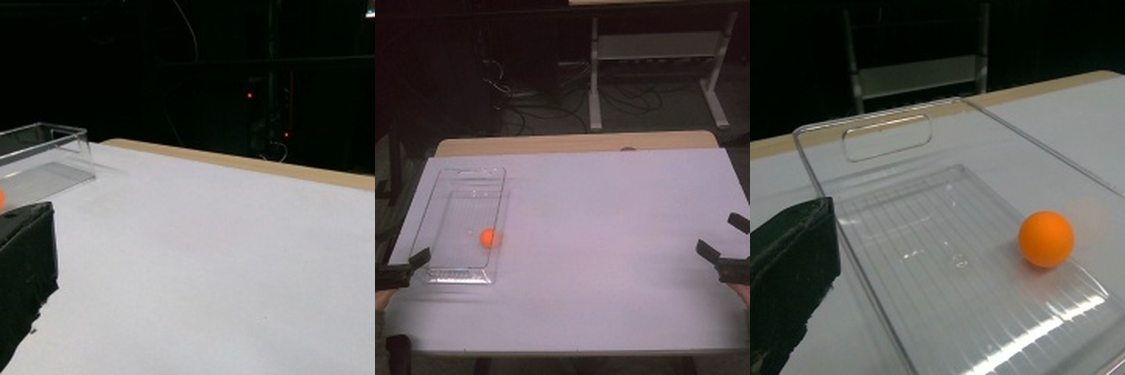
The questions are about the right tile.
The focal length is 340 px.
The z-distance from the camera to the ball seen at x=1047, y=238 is 9.3 inches.
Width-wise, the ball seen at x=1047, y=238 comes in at 1.6 inches.
